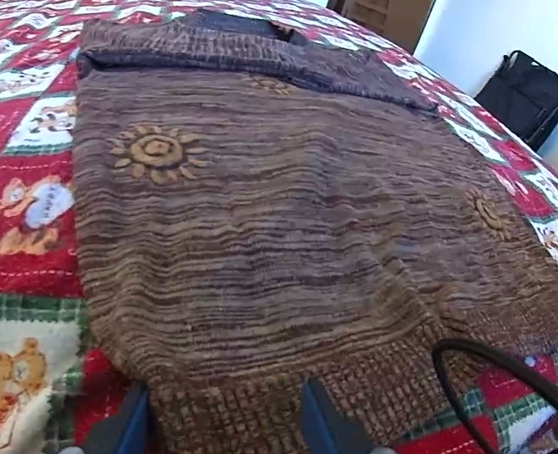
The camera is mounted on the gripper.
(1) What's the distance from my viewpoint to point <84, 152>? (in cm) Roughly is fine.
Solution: 17
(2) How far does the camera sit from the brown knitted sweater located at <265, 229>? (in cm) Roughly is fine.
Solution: 17
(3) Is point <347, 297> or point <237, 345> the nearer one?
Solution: point <237, 345>
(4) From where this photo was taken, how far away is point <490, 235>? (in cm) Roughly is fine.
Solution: 26
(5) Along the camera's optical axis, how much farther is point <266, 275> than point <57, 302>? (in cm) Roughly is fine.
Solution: 3
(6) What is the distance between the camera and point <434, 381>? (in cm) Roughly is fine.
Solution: 14
